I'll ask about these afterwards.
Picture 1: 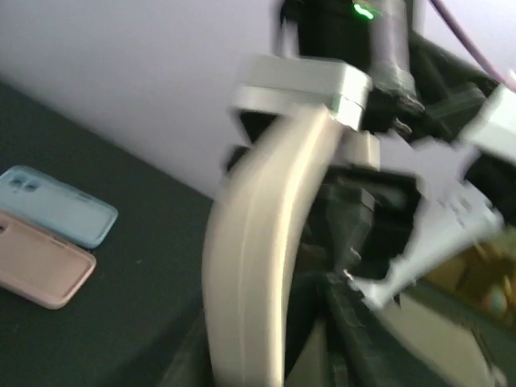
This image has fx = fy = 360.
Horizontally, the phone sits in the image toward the left.
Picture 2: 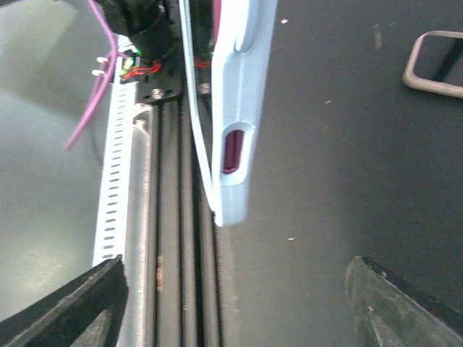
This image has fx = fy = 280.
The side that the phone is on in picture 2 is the right.
